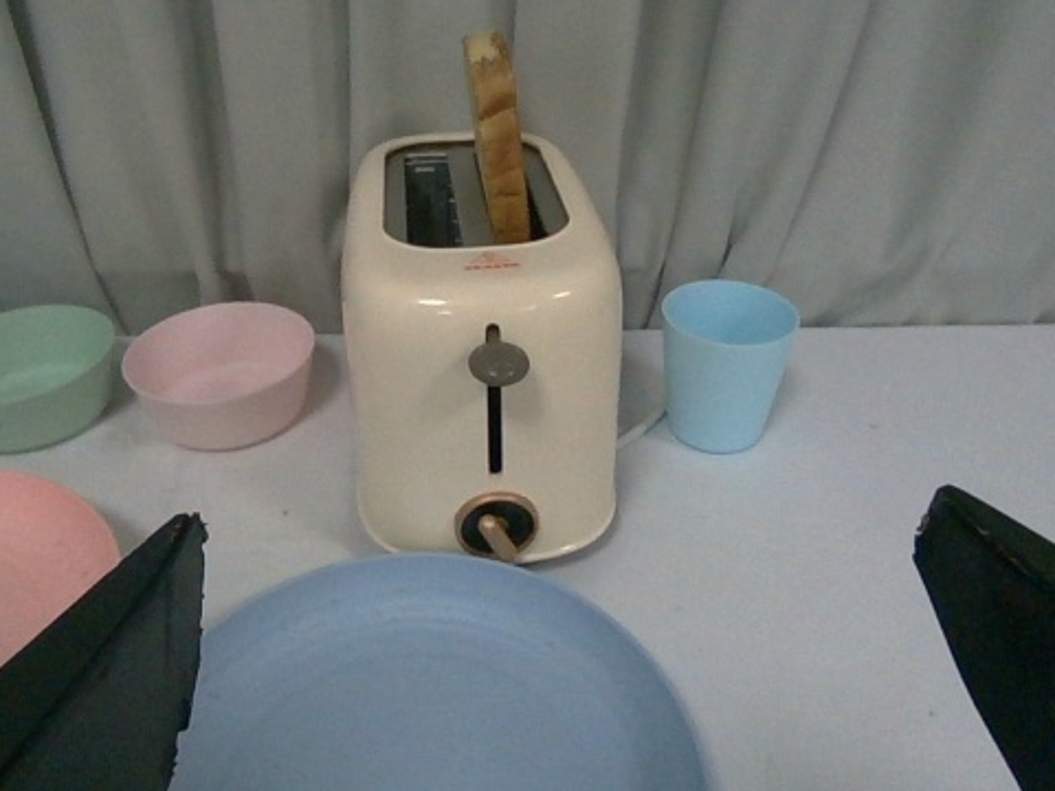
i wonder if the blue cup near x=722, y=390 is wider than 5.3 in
No

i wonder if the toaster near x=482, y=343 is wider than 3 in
Yes

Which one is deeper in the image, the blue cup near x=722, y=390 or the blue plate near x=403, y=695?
The blue cup

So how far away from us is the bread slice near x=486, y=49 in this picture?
About 41.2 cm

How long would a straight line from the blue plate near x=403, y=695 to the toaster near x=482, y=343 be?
About 15.3 cm

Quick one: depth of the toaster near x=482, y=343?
About 36.4 cm

